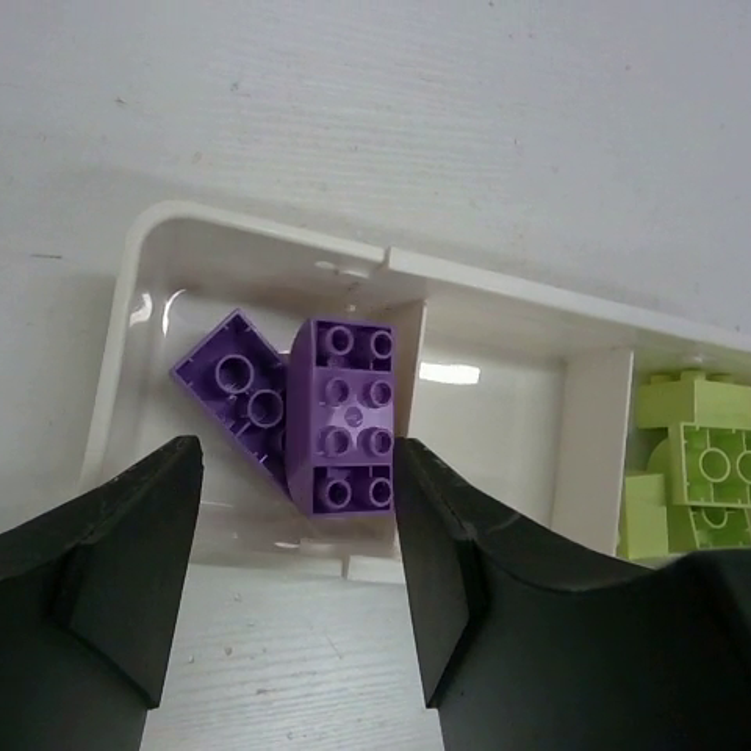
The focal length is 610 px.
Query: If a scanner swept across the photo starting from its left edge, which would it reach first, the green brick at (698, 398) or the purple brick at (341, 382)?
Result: the purple brick
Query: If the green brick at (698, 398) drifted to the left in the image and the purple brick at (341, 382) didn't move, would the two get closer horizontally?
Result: yes
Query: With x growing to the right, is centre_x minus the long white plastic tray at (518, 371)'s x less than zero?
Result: yes
